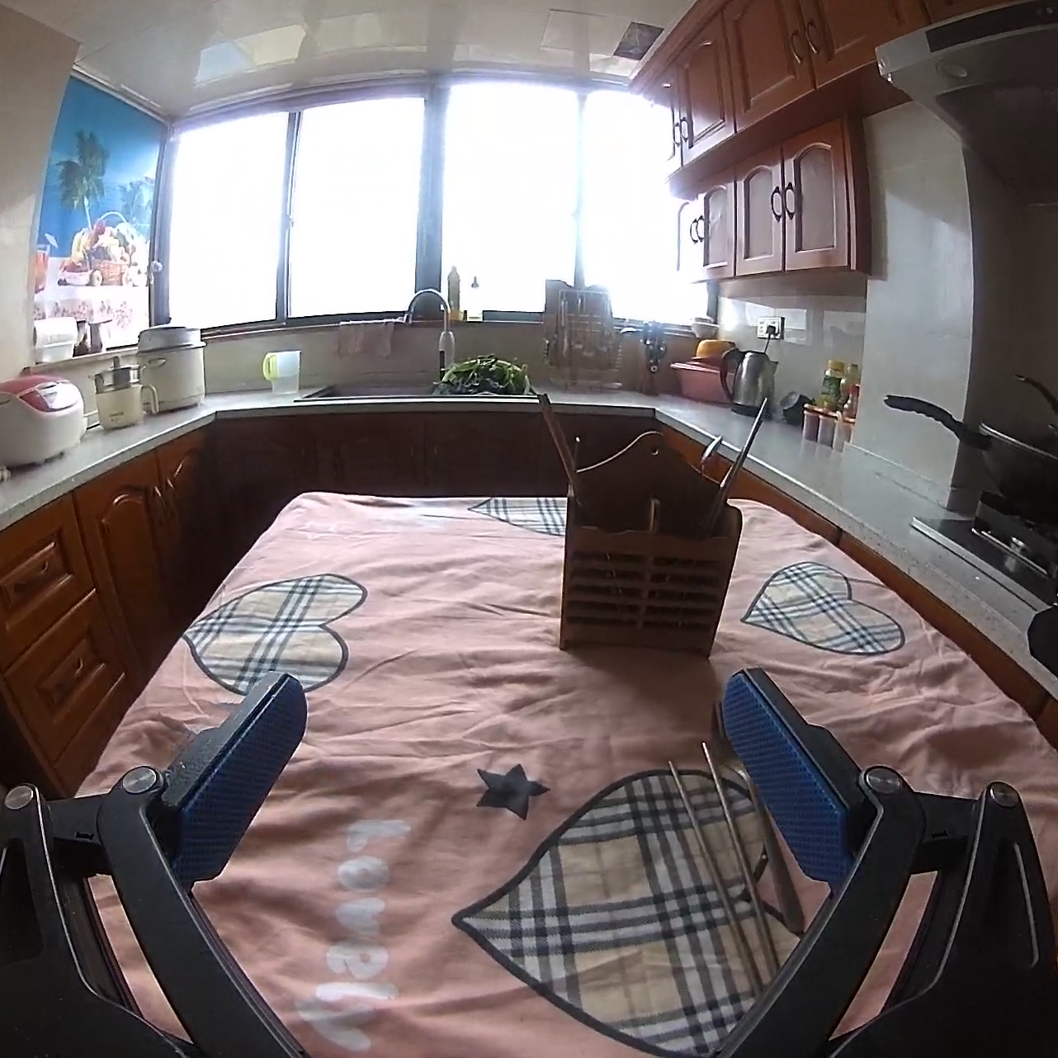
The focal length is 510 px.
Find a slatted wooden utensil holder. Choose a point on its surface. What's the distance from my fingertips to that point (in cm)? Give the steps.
Where the fingertips would meet: pixel (508, 659), depth ≈ 13.1 cm
Slatted wooden utensil holder: pixel (650, 576), depth ≈ 41.3 cm
Forward = object depth − fingertip depth = 41.3 − 13.1 = 28.2 cm
Right of the fingertips ≈ 11.8 cm
Down from the fingertips ≈ 0.7 cm
Straight-line distance = √(forward² + right² + down²) = √(28.2² + 11.8² + 0.7²) = 30.6 cm
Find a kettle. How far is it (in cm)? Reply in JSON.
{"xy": [749, 382], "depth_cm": 154.0}
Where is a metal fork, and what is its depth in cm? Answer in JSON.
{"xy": [783, 890], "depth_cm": 20.4}
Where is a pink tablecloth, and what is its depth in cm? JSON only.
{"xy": [452, 671], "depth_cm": 40.8}
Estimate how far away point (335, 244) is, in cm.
195.5
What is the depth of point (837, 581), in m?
0.543
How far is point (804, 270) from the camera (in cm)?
106.3
